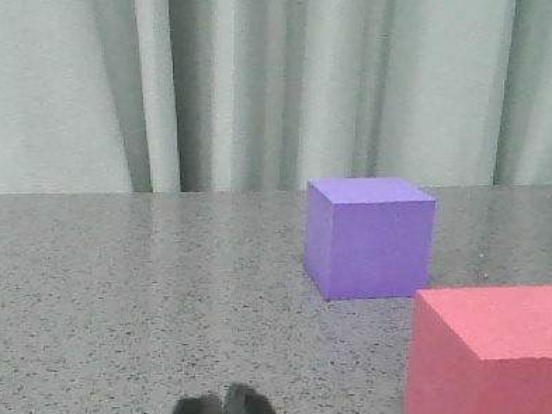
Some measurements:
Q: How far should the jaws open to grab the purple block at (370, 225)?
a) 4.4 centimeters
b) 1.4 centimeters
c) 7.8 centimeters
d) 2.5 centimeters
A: c)
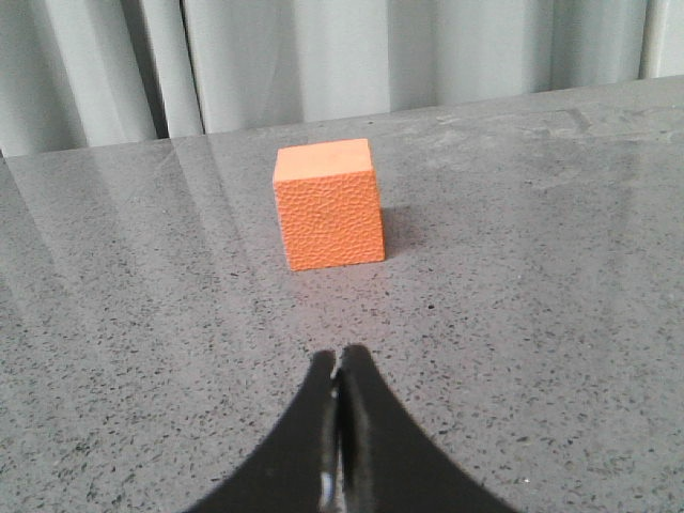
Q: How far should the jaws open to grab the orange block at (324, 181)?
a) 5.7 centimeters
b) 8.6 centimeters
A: a)
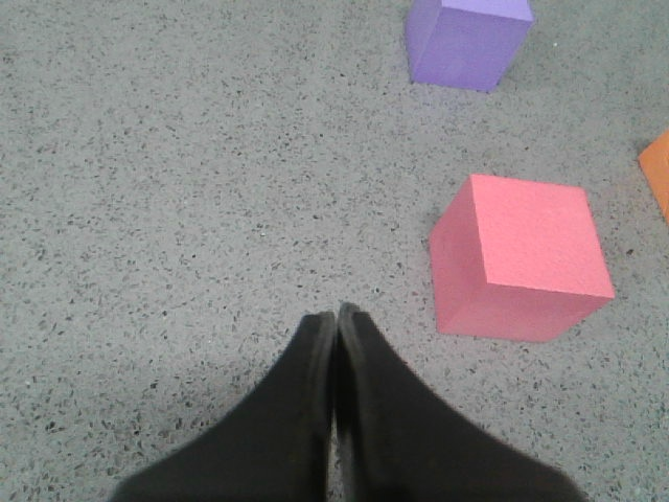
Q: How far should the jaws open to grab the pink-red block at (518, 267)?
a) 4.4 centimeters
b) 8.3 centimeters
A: b)
